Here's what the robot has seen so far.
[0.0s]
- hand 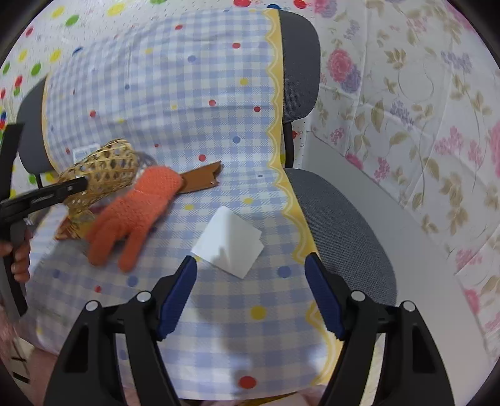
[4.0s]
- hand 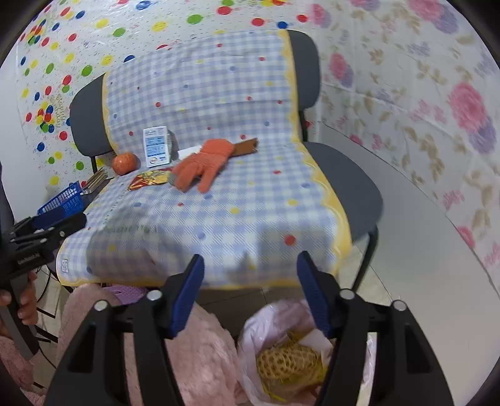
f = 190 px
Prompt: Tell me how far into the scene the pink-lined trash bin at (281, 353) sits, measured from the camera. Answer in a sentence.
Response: Along the camera's viewing axis, the pink-lined trash bin at (281, 353) is 31.1 cm out.

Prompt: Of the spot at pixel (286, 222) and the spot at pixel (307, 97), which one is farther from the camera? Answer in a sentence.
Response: Checking the spot at pixel (307, 97) against the spot at pixel (286, 222), the farther from the camera turns out to be the spot at pixel (307, 97).

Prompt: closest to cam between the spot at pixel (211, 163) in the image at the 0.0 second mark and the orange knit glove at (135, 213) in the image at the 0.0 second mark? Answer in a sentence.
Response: Comparing the spot at pixel (211, 163) in the image at the 0.0 second mark and the orange knit glove at (135, 213) in the image at the 0.0 second mark, the smaller distance from the camera belongs to the orange knit glove at (135, 213) in the image at the 0.0 second mark.

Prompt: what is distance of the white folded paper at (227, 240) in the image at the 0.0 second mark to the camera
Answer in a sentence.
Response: Relative to the camera, the white folded paper at (227, 240) in the image at the 0.0 second mark sits at a depth of 20.4 cm.

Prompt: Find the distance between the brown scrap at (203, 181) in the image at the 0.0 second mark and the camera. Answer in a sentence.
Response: The distance from the camera to the brown scrap at (203, 181) in the image at the 0.0 second mark is 31.9 cm.

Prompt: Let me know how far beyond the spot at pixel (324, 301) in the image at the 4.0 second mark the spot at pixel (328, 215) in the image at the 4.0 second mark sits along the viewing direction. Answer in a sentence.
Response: With the spot at pixel (324, 301) in the image at the 4.0 second mark set to zero depth, the spot at pixel (328, 215) in the image at the 4.0 second mark sits at 19.4 cm.

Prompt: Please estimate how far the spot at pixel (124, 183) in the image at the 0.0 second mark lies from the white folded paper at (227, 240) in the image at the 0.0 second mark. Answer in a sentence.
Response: Between the spot at pixel (124, 183) in the image at the 0.0 second mark and the white folded paper at (227, 240) in the image at the 0.0 second mark, the distance is 19.3 cm.

